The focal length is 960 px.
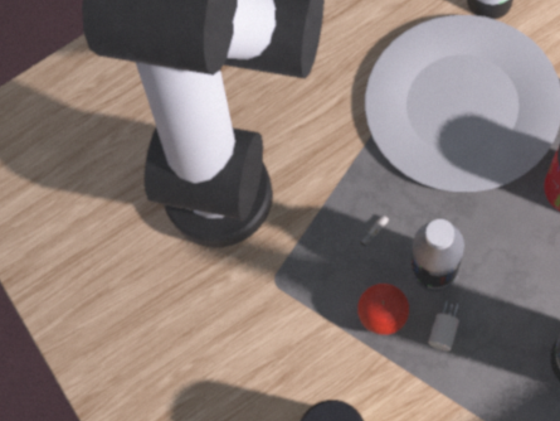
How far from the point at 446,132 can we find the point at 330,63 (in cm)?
18.2

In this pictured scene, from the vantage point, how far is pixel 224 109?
1016 mm

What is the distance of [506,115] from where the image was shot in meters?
1.219

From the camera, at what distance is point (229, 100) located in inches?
50.19

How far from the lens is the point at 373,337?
3.775 ft

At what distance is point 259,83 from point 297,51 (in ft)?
0.954

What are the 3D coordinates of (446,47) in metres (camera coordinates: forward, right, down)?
(1.256, 0.217, -0.213)

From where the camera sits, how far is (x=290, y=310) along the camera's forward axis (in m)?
1.173

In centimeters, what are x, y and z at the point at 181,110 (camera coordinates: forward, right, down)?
(96.2, -9.8, -10.0)

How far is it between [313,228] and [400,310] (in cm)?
16.4

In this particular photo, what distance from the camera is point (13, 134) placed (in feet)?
4.246

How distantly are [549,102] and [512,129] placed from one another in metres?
0.056

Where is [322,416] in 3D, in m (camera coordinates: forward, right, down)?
(1.019, 0.045, 0.218)

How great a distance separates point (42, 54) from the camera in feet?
7.057

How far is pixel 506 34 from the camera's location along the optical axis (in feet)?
4.088

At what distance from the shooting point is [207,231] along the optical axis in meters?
1.181
